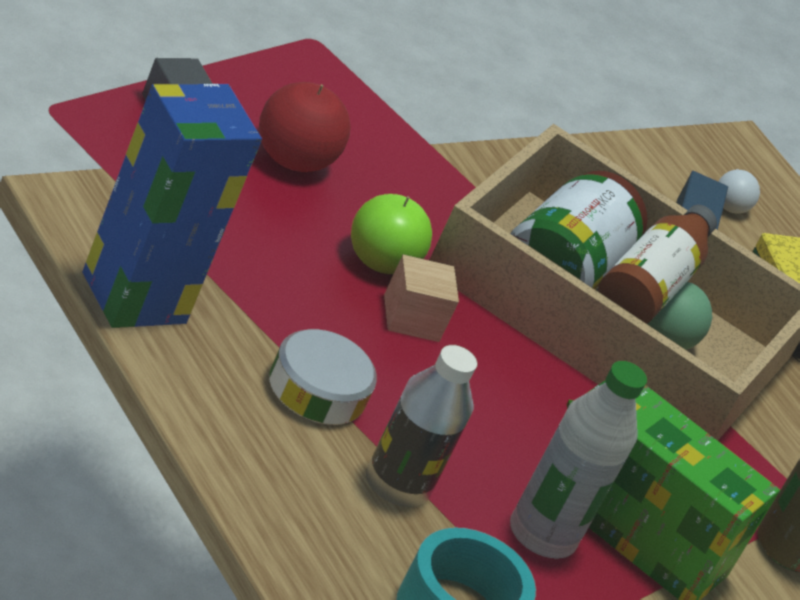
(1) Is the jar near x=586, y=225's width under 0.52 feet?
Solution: Yep.
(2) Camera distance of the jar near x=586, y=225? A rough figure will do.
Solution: Roughly 8 feet.
